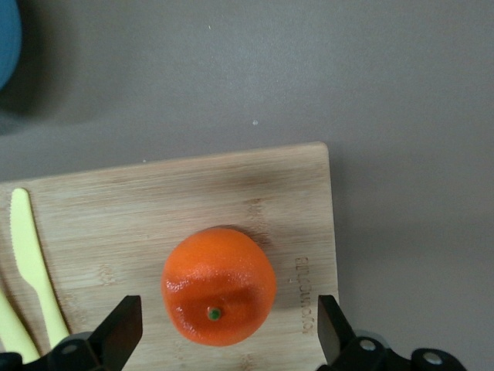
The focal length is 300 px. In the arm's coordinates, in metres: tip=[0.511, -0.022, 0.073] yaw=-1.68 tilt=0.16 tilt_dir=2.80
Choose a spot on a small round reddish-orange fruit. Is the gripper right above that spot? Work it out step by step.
Small round reddish-orange fruit: at (220, 287)
Where the gripper would land: (232, 291)
Gap right in the image ≈ -0.007 m
Gap up in the image ≈ 0.002 m
Image right, in the arm's axes = (cos(yaw), sin(yaw)) = (cos(-1.68), sin(-1.68)) = (-0.109, -0.994)
Image up, in the arm's axes = (-sin(yaw), cos(yaw)) = (0.994, -0.109)
Move = gap right × image right + gap up × image up = -0.007 × (-0.109, -0.994) + 0.002 × (0.994, -0.109) = (0.003, 0.007) m
Target = tip + move = (0.511, -0.022) + (0.003, 0.007) = (0.514, -0.015) m
Distance to move = √(0.003² + 0.007²) = 0.008 m
Lined up (within 0.02 m)? 0.008 < 0.02, so yes
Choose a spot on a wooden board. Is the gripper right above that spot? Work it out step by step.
Wooden board: at (232, 194)
Where the gripper would land: (232, 291)
Gap right in the image ≈ -0.004 m
Gap up in the image ≈ 0.042 m
Image right, in the arm's axes = (cos(yaw), sin(yaw)) = (cos(-1.68), sin(-1.68)) = (-0.109, -0.994)
Image up, in the arm's axes = (-sin(yaw), cos(yaw)) = (0.994, -0.109)
Move = gap right × image right + gap up × image up = -0.004 × (-0.109, -0.994) + 0.042 × (0.994, -0.109) = (0.042, -0.001) m
Target = tip + move = (0.511, -0.022) + (0.042, -0.001) = (0.553, -0.023) m
Distance to move = √(0.042² + (-0.001)²) = 0.042 m
Lined up (within 0.02 m)? 0.042 ≥ 0.02, so no
